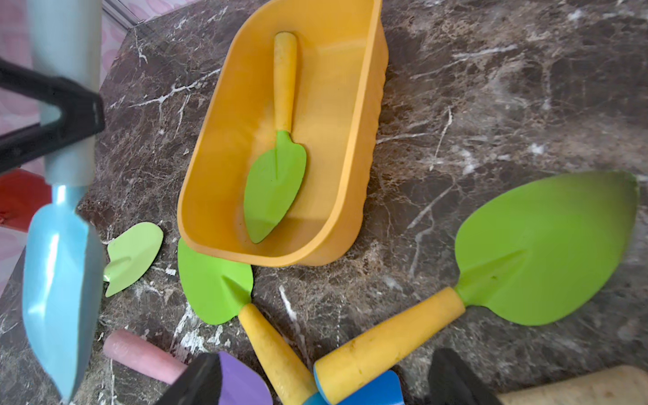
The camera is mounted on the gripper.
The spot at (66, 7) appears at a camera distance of 11.3 centimeters.
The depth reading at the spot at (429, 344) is 20.3 centimeters.
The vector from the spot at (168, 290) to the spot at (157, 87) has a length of 34.0 centimeters.
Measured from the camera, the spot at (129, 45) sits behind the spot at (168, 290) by 29.8 centimeters.
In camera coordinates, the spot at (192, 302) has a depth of 29.2 centimeters.
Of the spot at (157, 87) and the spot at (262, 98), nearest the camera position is the spot at (262, 98).
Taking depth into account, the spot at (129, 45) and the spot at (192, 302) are 59.9 centimeters apart.
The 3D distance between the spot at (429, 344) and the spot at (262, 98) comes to 27.6 centimeters.
